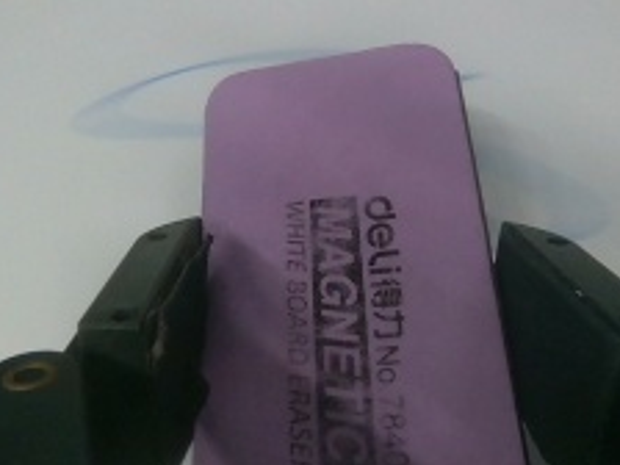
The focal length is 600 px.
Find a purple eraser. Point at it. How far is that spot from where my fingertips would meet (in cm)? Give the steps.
Where the fingertips would meet: pixel (337, 272), depth ~ 11.2 cm
Purple eraser: pixel (361, 460), depth ~ 7.8 cm
Forward = object depth - fingertip depth = 7.8 - 11.2 = -3.4 cm
Right of the fingertips ~ 0.1 cm
Down from the fingertips ~ 2.3 cm
Distance = sqrt(forward**2 + right**2 + down**2) = sqrt((-3.4)**2 + 0.1**2 + 2.3**2) = 4.1 cm
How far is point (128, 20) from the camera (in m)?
0.178
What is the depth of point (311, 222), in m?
0.092
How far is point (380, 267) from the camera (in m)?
0.087
